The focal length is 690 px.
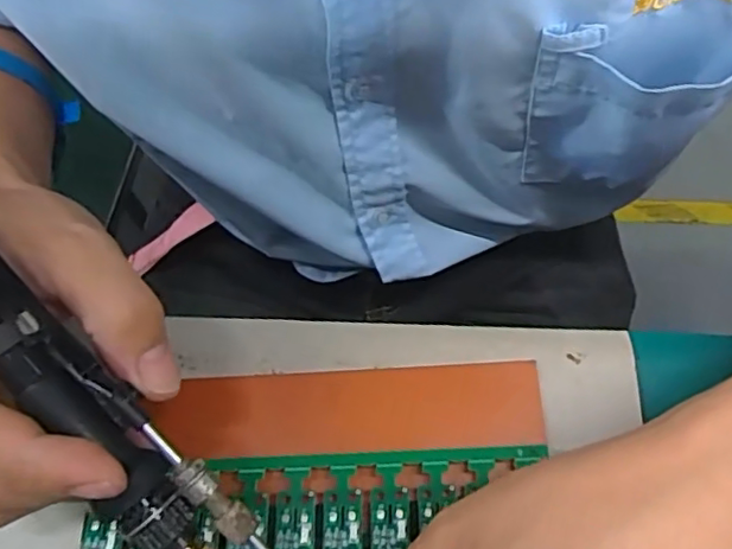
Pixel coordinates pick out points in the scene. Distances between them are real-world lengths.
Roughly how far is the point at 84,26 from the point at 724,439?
11.03 inches

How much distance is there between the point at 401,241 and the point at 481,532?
0.805 ft

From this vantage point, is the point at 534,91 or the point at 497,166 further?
the point at 497,166

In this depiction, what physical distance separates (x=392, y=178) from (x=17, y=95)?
184 millimetres

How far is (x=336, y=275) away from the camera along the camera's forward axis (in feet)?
1.615

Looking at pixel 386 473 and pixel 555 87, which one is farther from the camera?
pixel 555 87

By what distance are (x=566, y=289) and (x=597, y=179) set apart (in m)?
0.133

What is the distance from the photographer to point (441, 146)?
0.356 metres

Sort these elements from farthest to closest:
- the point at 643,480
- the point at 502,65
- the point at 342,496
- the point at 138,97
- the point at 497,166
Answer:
1. the point at 497,166
2. the point at 138,97
3. the point at 502,65
4. the point at 342,496
5. the point at 643,480

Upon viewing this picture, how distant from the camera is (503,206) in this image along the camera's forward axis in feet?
1.300

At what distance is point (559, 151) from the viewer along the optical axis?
34.4 centimetres

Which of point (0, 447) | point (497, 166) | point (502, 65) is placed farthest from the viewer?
point (497, 166)

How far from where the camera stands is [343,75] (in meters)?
0.311

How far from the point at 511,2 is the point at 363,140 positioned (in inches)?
4.50

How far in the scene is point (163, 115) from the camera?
1.093 feet

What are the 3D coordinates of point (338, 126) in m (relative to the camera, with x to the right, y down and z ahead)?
(-0.013, -0.073, 0.339)

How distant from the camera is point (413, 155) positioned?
1.172ft

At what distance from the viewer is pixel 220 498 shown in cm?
21.3

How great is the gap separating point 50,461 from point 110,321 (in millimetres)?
45

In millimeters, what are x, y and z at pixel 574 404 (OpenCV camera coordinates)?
(82, 51, 269)

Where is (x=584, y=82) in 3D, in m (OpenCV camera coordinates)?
(0.092, -0.081, 0.284)

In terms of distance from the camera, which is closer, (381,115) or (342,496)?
(342,496)

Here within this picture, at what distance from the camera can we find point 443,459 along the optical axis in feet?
0.830
